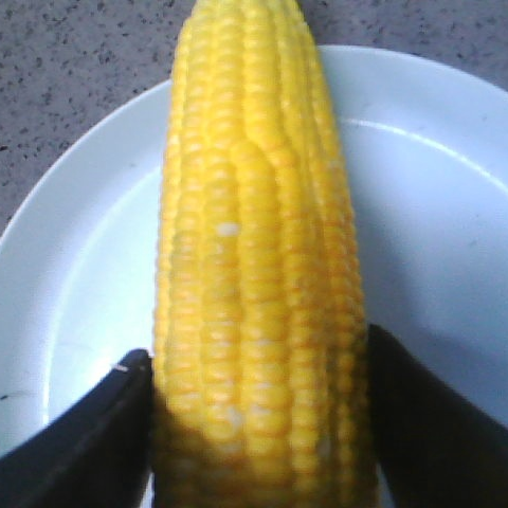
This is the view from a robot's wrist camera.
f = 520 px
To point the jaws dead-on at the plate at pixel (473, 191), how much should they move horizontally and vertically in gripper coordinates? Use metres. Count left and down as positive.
-0.058, -0.033
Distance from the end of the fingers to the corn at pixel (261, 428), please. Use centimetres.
2.3
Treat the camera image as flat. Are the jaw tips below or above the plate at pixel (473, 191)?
below
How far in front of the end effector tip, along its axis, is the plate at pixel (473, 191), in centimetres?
4.5
